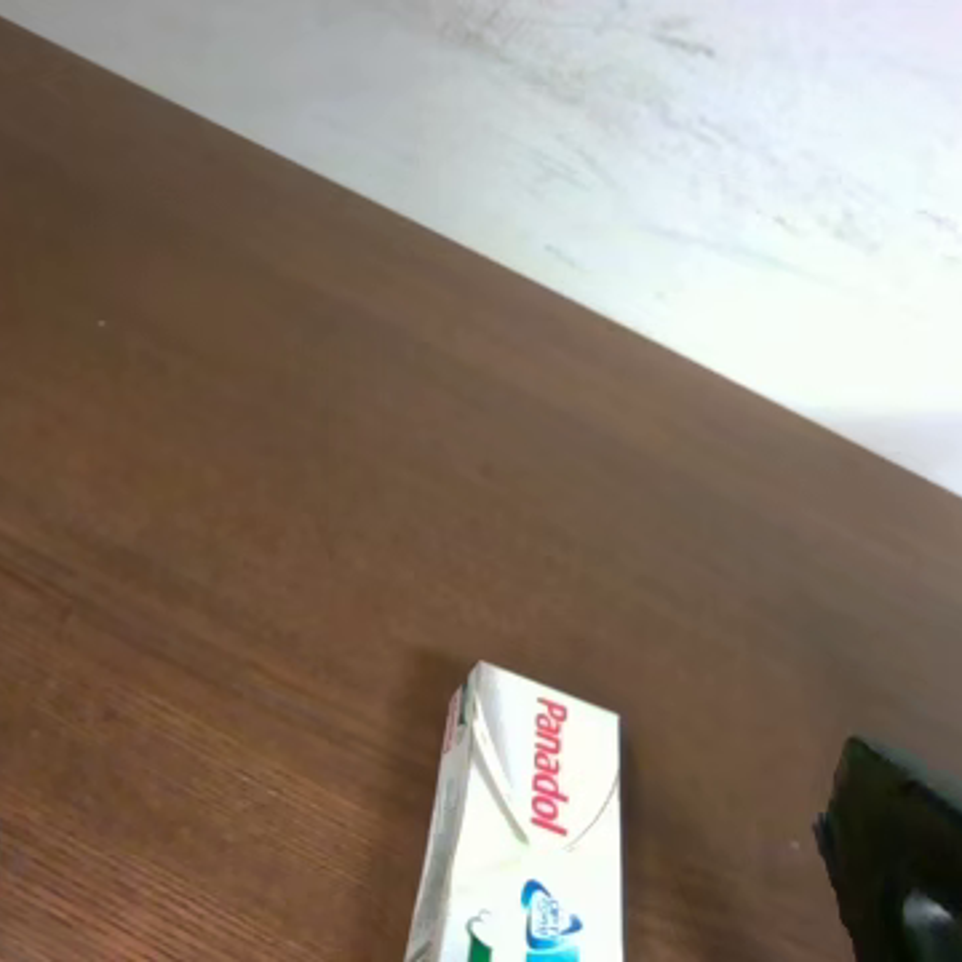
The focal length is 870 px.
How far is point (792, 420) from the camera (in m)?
0.588
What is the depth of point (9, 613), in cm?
26.4
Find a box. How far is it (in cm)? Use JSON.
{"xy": [517, 899], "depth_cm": 22.3}
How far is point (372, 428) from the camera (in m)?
0.406
